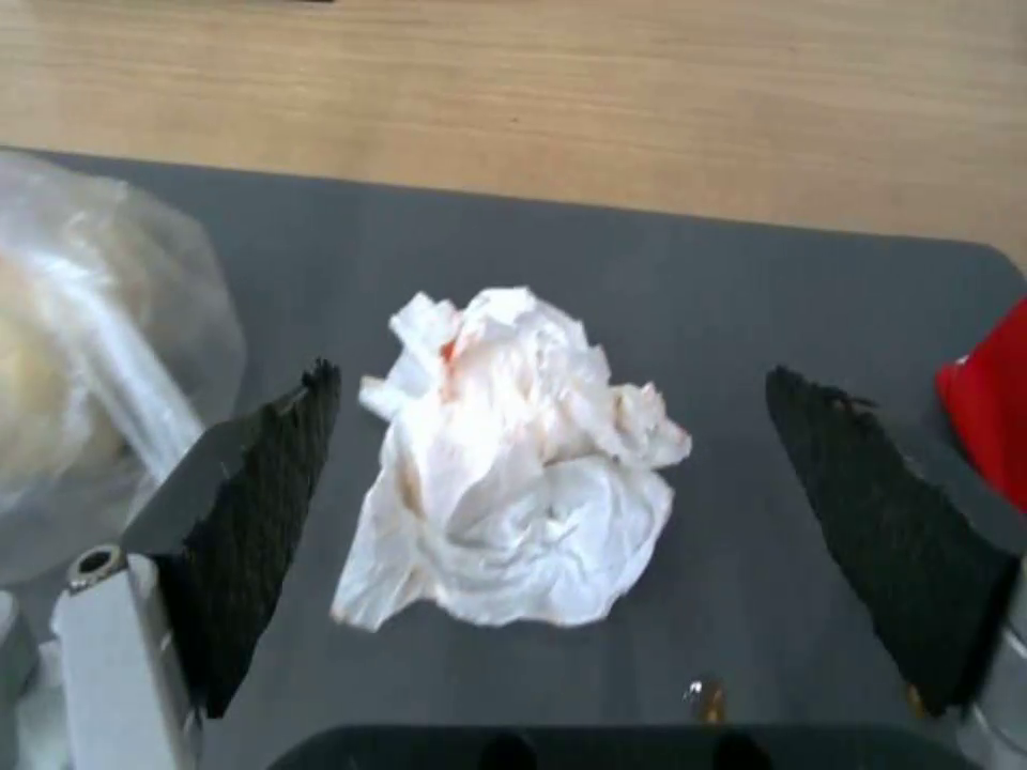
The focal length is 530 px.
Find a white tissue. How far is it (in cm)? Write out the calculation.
Pixel: (519, 504)
Endpoints: (381, 450), (669, 488)
Size in the image = √((669 − 381)² + (488 − 450)²) = 290 px
Physical size ≈ 9.6 cm
Distance = focal length × physical size ÷ size in the image = 530 × 9.6 ÷ 290 = 17.5 cm
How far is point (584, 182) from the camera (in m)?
0.28
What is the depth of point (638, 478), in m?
0.17
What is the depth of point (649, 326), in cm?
23.3
